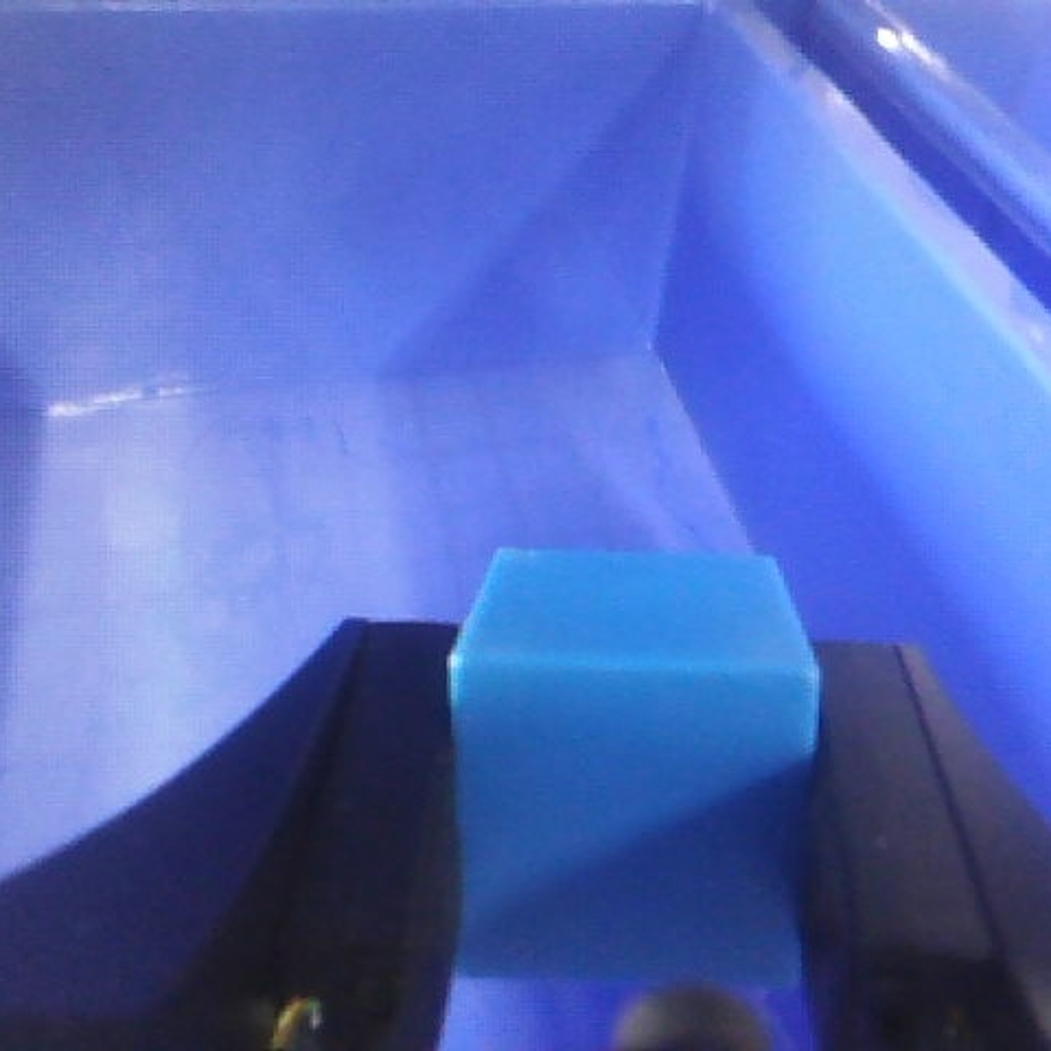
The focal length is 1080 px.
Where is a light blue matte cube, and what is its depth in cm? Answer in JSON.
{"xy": [636, 690], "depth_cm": 9.6}
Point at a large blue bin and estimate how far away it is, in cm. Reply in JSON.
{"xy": [325, 305], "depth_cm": 46.7}
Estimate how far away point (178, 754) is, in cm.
35.6
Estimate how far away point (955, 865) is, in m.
0.077
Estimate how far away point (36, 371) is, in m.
0.451
